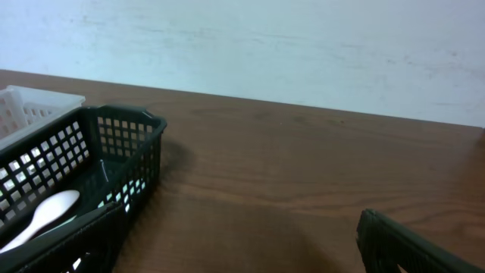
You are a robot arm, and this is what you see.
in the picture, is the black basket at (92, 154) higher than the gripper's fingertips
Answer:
Yes.
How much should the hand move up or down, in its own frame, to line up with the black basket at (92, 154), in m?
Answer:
It's 0.099 m down in the gripper's frame.
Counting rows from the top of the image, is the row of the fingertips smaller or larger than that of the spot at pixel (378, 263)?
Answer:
The row number is smaller for the fingertips.
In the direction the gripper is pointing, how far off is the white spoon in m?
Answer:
Close to 0.147 m.
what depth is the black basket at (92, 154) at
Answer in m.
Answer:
Roughly 0.351 m from the viewpoint.
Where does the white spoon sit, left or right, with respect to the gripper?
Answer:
Left.
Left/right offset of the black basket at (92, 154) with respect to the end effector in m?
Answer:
0.215 m left or so.
